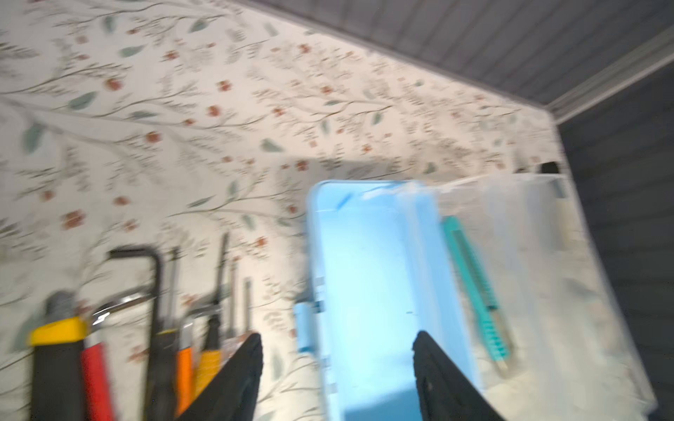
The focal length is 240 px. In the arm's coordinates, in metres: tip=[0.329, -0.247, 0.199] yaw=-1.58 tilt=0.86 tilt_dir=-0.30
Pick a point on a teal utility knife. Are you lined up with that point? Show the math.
Teal utility knife: at (495, 332)
Spot straight below the gripper: (280, 318)
Offset right in the image ≈ 0.206 m
Offset up in the image ≈ -0.013 m
Image right, in the arm's axes = (cos(yaw), sin(yaw)) = (cos(-1.58), sin(-1.58)) = (-0.009, -1.000)
Image up, in the arm's axes = (-sin(yaw), cos(yaw)) = (1.000, -0.009)
Move = offset right · image right + offset up · image up = 0.206 · (-0.009, -1.000) + (-0.013) · (1.000, -0.009) = (-0.015, -0.206) m
New position = tip + move = (0.329, -0.247) + (-0.015, -0.206) = (0.314, -0.453) m
Distance to move = √((-0.015)² + (-0.206)²) = 0.207 m
Lined up (within 0.02 m)? 0.207 ≥ 0.02, so no
